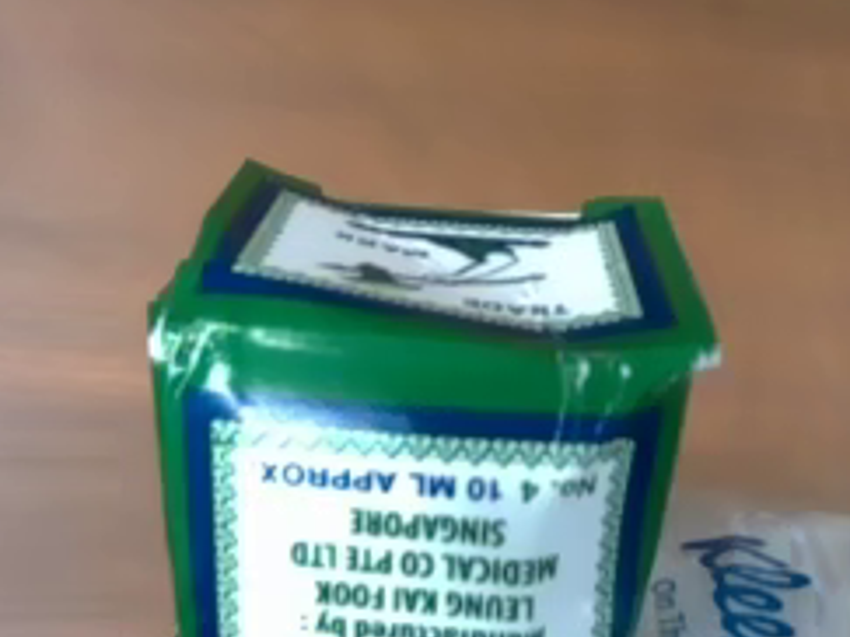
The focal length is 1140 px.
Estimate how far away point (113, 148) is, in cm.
36.8
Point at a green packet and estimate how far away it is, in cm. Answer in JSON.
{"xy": [431, 362], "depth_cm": 6.3}
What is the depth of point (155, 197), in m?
0.368
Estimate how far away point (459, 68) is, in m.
0.395
